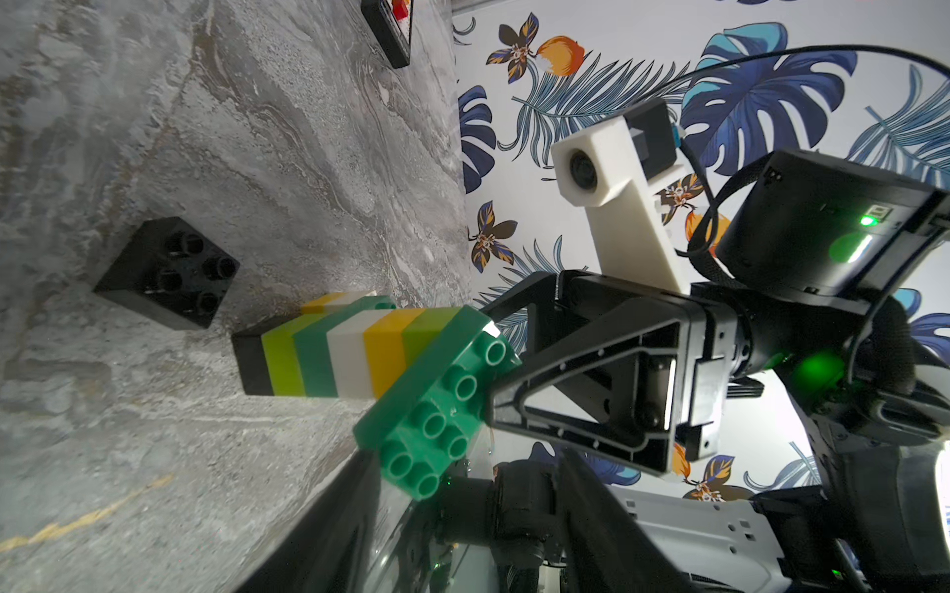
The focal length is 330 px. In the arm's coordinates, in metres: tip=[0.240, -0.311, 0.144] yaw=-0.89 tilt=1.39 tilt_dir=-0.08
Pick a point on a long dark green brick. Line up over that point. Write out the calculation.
Long dark green brick: at (438, 406)
Going straight down, the gripper lands at: (132, 451)
Error right in the image ≈ 0.015 m
Error up in the image ≈ 0.015 m
Image right, in the arm's axes = (cos(yaw), sin(yaw)) = (cos(-0.89), sin(-0.89)) = (0.629, -0.777)
Image up, in the arm's axes = (-sin(yaw), cos(yaw)) = (0.777, 0.629)
Move = error right × image right + error up × image up = 0.015 × (0.629, -0.777) + 0.015 × (0.777, 0.629) = (0.021, -0.002) m
Target = tip + move = (0.240, -0.311) + (0.021, -0.002) = (0.261, -0.313) m
Distance to move = √(0.021² + (-0.002)²) = 0.021 m
Lined up already (within 0.02 m)? 0.021 ≥ 0.02, so no
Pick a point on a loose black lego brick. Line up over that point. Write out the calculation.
Loose black lego brick: at (167, 273)
Going straight down, the gripper lands at: (132, 451)
Error right in the image ≈ -0.018 m (as if seen from straight overhead; perspective puts the point's pixel right of the landing spot)
Error up in the image ≈ 0.060 m
Image right, in the arm's axes = (cos(yaw), sin(yaw)) = (cos(-0.89), sin(-0.89)) = (0.629, -0.777)
Image up, in the arm's axes = (-sin(yaw), cos(yaw)) = (0.777, 0.629)
Move = error right × image right + error up × image up = -0.018 × (0.629, -0.777) + 0.060 × (0.777, 0.629) = (0.035, 0.052) m
Target = tip + move = (0.240, -0.311) + (0.035, 0.052) = (0.275, -0.259) m
Distance to move = √(0.035² + 0.052²) = 0.063 m
Lined up already (within 0.02 m)? 0.063 ≥ 0.02, so no
